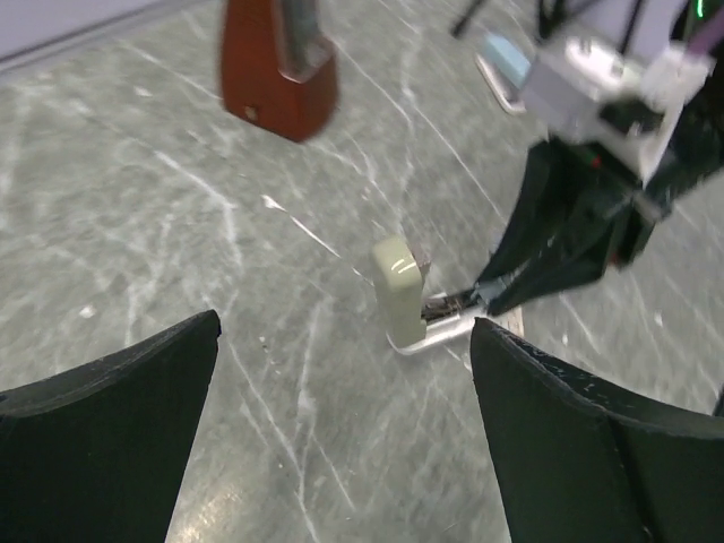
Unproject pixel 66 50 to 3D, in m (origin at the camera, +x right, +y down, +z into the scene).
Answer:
(-0.322, -0.245, 0.479)

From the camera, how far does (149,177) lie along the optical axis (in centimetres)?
41.0

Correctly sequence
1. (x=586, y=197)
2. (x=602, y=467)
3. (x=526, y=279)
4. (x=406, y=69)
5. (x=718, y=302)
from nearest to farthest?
(x=602, y=467) < (x=586, y=197) < (x=526, y=279) < (x=718, y=302) < (x=406, y=69)

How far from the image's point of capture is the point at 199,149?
1.429 ft

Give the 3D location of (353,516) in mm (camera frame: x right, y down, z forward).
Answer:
(-5, 164, 299)

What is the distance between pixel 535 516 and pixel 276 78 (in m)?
0.407

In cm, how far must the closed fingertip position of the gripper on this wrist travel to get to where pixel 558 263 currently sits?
17.4

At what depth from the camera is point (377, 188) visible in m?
0.446

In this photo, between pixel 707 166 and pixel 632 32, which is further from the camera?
pixel 632 32

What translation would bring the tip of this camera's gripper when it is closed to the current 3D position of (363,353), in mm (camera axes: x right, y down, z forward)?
(8, 46, 208)

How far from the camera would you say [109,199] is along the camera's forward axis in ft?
1.284

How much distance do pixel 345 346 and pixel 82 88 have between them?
383 millimetres

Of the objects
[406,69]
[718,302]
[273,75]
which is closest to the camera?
[273,75]

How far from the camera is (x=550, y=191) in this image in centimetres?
26.6

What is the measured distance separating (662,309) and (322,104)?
39.3 cm

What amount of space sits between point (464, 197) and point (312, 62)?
19.9cm

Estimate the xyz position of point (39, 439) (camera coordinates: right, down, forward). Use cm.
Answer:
(-5.0, 2.6, 6.8)

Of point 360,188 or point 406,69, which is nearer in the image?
point 360,188

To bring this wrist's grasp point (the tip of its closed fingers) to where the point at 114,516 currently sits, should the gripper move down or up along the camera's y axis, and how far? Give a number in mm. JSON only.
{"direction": "down", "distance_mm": 31}

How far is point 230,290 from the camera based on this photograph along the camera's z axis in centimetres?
36.6

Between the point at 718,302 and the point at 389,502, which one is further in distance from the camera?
the point at 718,302

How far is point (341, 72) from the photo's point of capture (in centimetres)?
52.8

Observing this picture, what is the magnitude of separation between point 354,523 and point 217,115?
400 millimetres

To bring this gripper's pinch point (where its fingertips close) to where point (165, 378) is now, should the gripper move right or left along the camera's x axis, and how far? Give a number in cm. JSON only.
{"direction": "left", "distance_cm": 4.3}

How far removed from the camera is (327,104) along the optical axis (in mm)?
462

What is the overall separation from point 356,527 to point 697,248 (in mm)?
455

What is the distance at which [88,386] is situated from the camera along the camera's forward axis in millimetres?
85
